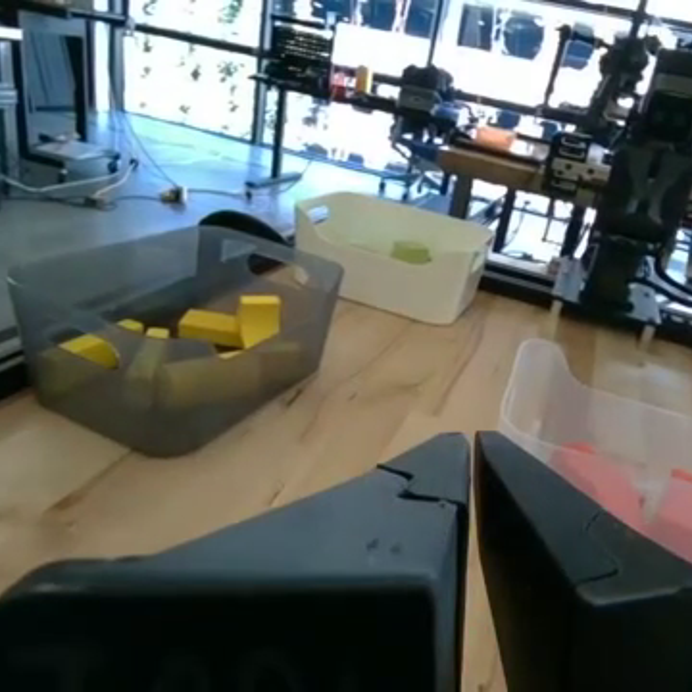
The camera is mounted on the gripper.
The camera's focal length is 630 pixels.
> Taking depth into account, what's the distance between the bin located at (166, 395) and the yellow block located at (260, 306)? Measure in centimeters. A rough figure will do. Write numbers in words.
Fourteen centimetres
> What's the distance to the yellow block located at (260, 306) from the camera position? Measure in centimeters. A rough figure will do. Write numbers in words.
Forty-seven centimetres
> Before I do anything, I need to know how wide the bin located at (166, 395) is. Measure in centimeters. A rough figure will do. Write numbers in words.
Twenty centimetres
